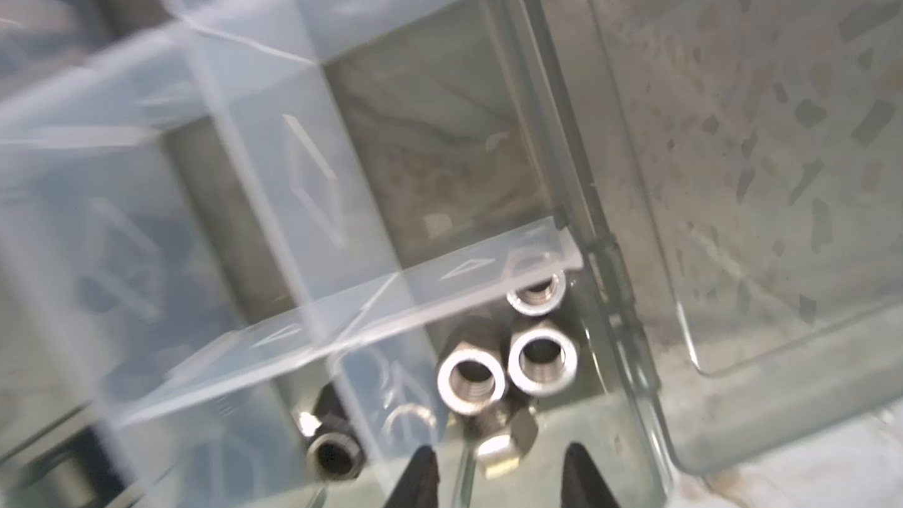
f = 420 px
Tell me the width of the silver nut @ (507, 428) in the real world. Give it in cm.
2.4
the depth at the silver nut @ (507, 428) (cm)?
15.1
